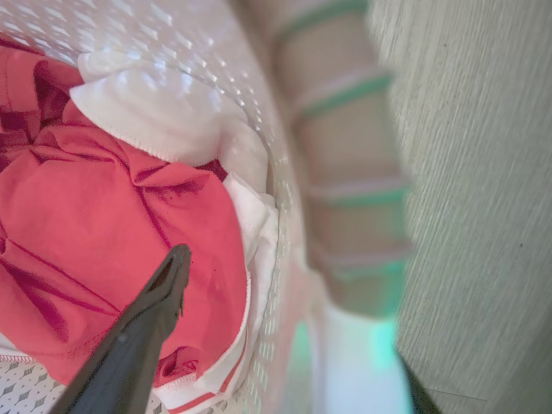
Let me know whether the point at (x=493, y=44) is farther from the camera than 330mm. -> No.
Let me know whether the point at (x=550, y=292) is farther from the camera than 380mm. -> No.
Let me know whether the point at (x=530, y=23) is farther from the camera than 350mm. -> No.
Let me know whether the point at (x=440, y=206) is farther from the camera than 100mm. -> Yes.
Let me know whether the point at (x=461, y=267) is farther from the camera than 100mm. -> Yes.
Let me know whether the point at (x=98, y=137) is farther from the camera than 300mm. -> No.
